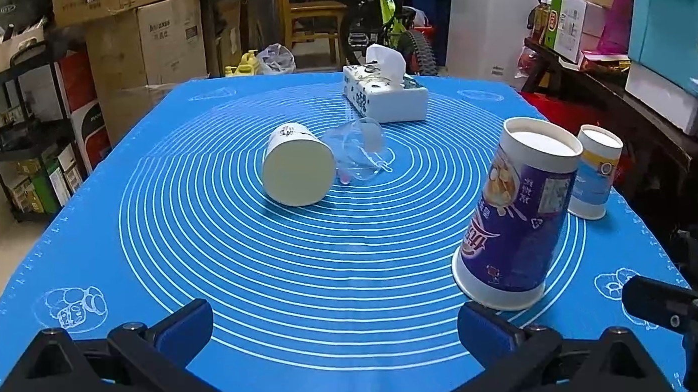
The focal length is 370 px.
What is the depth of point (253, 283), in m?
0.276
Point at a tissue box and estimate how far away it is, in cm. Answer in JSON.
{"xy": [368, 92], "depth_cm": 47.8}
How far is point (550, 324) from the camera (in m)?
0.237
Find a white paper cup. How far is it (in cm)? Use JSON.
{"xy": [299, 168], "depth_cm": 33.3}
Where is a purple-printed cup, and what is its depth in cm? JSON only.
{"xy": [502, 261], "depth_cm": 23.4}
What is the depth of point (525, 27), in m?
1.296
